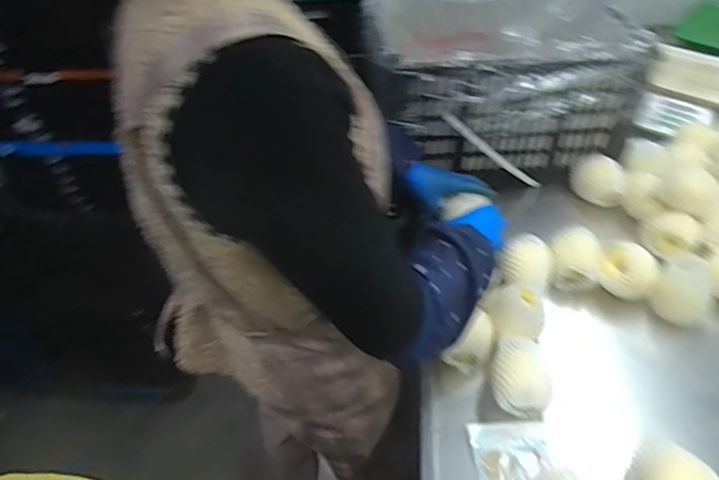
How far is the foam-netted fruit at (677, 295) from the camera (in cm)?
80.0
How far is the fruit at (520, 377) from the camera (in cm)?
73.3
